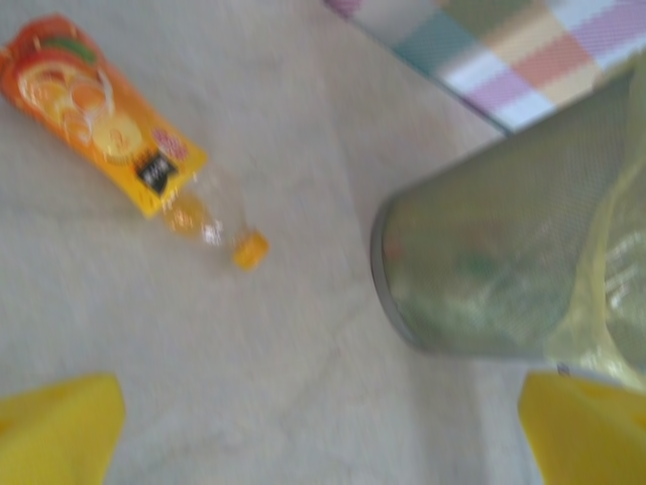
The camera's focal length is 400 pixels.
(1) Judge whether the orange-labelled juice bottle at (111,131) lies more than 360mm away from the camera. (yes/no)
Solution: No.
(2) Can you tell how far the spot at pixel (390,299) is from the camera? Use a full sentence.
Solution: Relative to the camera, the spot at pixel (390,299) sits at a depth of 428mm.
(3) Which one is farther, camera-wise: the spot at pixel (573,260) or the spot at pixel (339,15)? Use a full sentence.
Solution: Between the spot at pixel (573,260) and the spot at pixel (339,15), the greater distance from the camera belongs to the spot at pixel (339,15).
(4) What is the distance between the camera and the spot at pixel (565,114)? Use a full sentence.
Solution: Along the camera's viewing axis, the spot at pixel (565,114) is 315mm out.
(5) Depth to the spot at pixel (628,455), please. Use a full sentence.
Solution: Measured from the camera, the spot at pixel (628,455) is 63mm away.
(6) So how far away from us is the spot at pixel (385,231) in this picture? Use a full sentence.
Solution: Relative to the camera, the spot at pixel (385,231) sits at a depth of 441mm.
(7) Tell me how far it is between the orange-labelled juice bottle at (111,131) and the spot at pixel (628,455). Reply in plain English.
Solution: Straight-line distance, the orange-labelled juice bottle at (111,131) to the spot at pixel (628,455): 280mm.
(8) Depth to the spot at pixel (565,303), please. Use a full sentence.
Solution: Seen from the camera, the spot at pixel (565,303) lies at a depth of 292mm.
